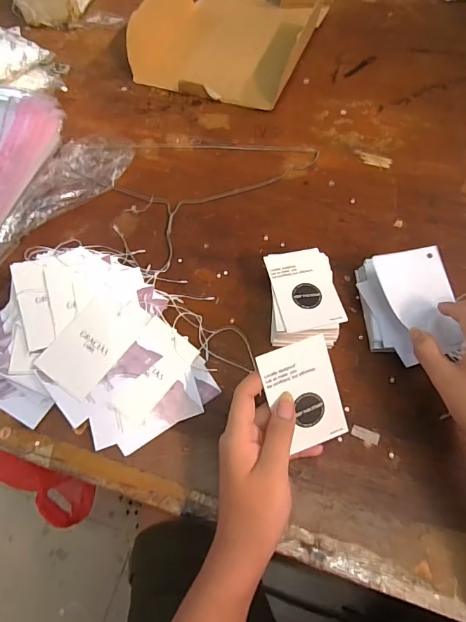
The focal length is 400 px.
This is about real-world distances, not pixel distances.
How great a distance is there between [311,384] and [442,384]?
103 millimetres

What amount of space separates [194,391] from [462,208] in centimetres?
40.2

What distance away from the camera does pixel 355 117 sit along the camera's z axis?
585 millimetres

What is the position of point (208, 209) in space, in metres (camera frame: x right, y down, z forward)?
(-0.032, -0.132, 0.508)

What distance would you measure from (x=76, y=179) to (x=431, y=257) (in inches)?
17.77

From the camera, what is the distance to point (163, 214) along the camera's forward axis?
0.508 meters

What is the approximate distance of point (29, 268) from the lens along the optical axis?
0.406 m

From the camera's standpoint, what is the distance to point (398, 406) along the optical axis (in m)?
0.392

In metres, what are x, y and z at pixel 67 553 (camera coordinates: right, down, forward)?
(-0.369, 0.537, 0.971)

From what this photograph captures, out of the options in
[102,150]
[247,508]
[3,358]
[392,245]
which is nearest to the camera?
[247,508]

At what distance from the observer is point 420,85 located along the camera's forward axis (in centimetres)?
61.7

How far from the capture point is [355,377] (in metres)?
0.408

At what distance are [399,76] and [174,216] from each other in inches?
18.10

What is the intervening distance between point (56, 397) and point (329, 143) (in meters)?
0.479

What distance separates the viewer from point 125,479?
1.199ft

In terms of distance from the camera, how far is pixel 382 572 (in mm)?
337

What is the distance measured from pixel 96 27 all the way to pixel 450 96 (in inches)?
25.63

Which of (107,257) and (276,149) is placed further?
(276,149)

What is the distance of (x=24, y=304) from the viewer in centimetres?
39.9

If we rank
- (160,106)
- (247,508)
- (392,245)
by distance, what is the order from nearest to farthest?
(247,508) → (392,245) → (160,106)

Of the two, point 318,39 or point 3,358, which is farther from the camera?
point 318,39

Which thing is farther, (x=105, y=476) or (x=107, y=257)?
(x=107, y=257)

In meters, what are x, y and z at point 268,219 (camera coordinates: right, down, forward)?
(0.045, -0.117, 0.501)
